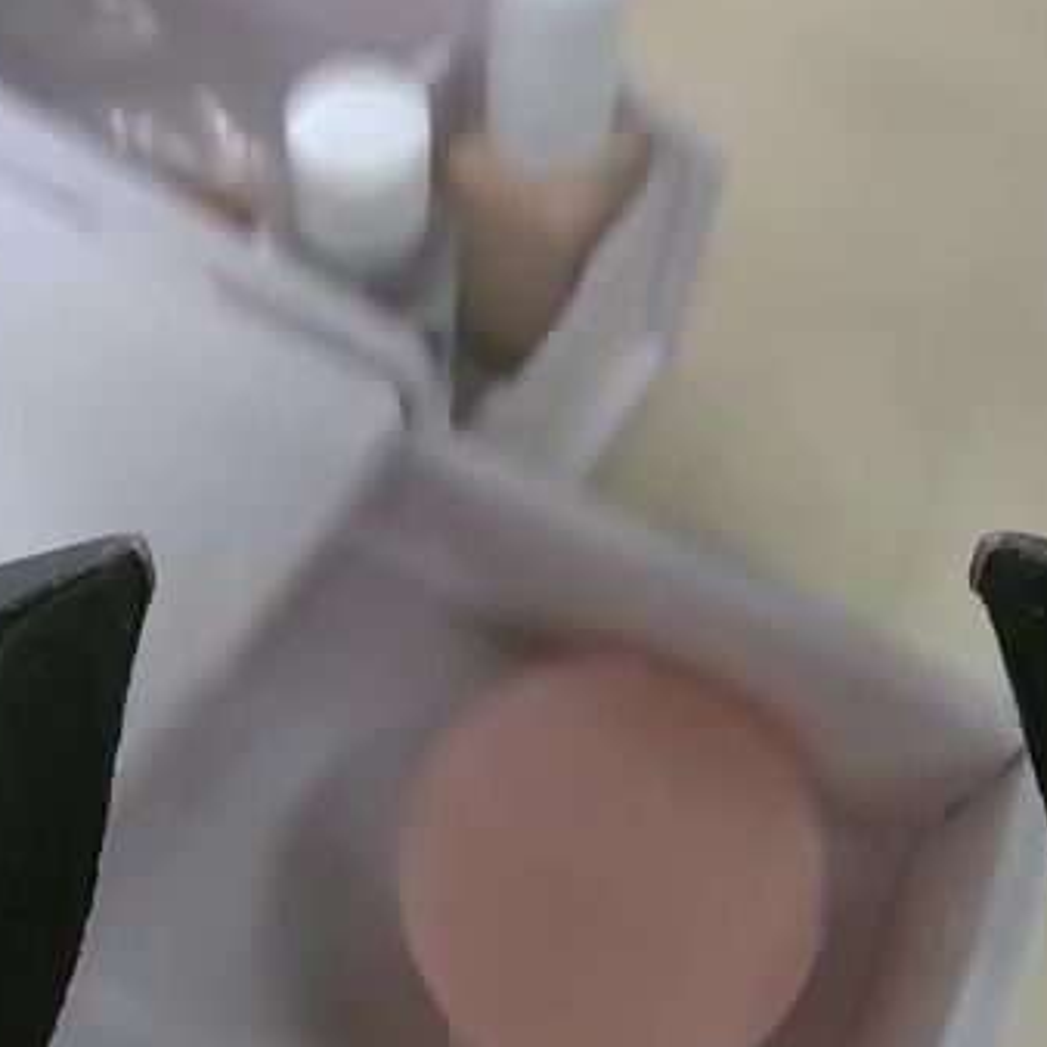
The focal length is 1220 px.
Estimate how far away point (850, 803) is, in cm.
17.2
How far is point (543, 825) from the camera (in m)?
0.154
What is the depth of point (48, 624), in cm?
7.9
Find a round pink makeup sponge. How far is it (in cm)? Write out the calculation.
Location: (611, 837)
Edges: (401, 876), (822, 876)
Size in the image = 822 − 401 = 421 px
Actual size ≈ 5.2 cm
Distance from the camera = focal length × actual size ÷ size in the image = 1220 × 5.2 ÷ 421 = 15.1 cm
